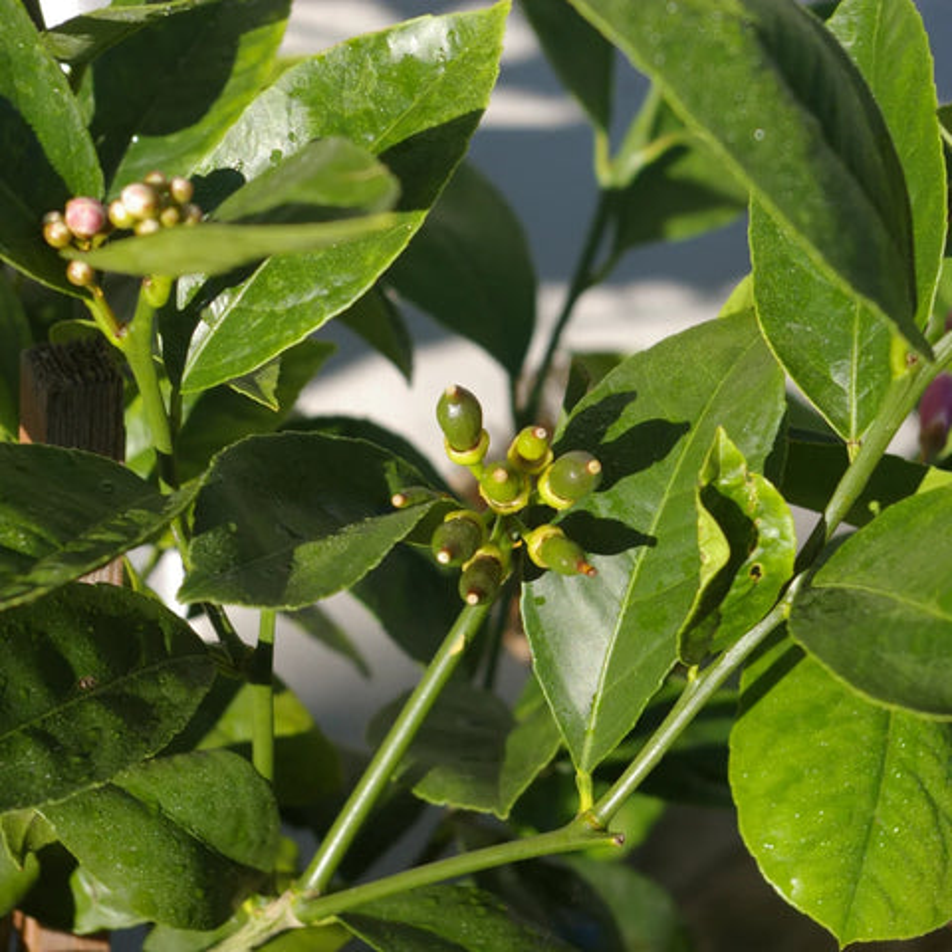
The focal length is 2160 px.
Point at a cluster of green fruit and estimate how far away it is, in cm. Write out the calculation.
Pixel: (508, 500)
Edge pixels: (469, 391), (496, 592)
Size in pixels = √((496 − 469)² + (592 − 391)²) = 203 px
Physical size ≈ 3.8 cm
Depth = focal length × physical size / size in pixels = 2160 × 3.8 / 203 = 40.4 cm
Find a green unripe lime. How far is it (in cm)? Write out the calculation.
Pixel: (459, 419)
Edge pixels: (453, 385), (465, 451)
Size in pixels = √((465 − 453)² + (451 − 385)²) = 67 px
Physical size ≈ 1.2 cm
Depth = focal length × physical size / size in pixels = 2160 × 1.2 / 67 = 38.7 cm
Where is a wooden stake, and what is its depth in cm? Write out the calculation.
Pixel: (96, 427)
Edge pixels: (54, 951), (78, 344)
Size in pixels = √((78 − 54)² + (951 − 344)²) = 607 px
Physical size ≈ 13.1 cm
Depth = focal length × physical size / size in pixels = 2160 × 13.1 / 607 = 46.6 cm
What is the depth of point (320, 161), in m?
0.354
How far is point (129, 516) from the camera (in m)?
0.389
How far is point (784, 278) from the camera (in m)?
0.438
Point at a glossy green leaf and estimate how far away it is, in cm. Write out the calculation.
Pixel: (643, 522)
Edge pixels: (572, 756), (718, 320)
Size in pixels = √((718 − 572)² + (756 − 320)²) = 460 px
Physical size ≈ 9.5 cm
Depth = focal length × physical size / size in pixels = 2160 × 9.5 / 460 = 44.6 cm
